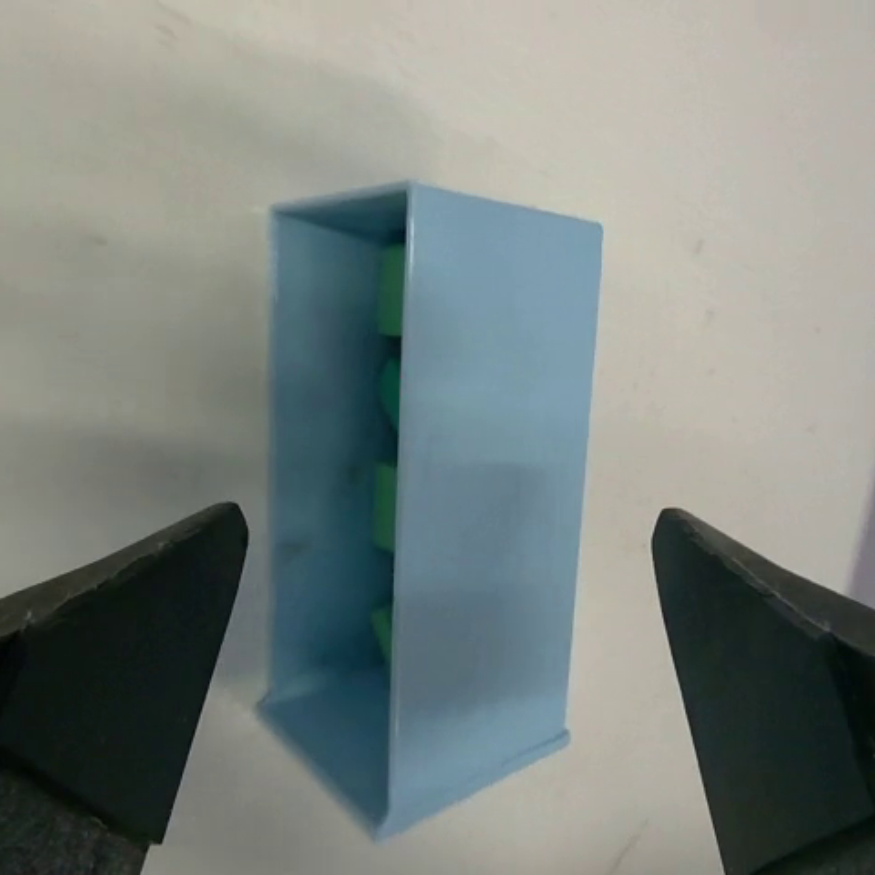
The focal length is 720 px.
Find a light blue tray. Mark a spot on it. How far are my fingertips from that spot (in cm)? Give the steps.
Where the fingertips would meet: pixel (445, 524), depth ~ 14.9 cm
Light blue tray: pixel (411, 737), depth ~ 19.1 cm
Forward = object depth - fingertip depth = 19.1 - 14.9 = 4.2 cm
Right of the fingertips ~ -1.1 cm
Down from the fingertips ~ 6.3 cm
Total distance = sqrt(forward**2 + right**2 + down**2) = sqrt(4.2**2 + (-1.1)**2 + 6.3**2) = 7.7 cm
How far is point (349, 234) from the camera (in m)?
0.234
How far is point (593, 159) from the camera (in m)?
0.300
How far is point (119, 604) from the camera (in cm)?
9.9
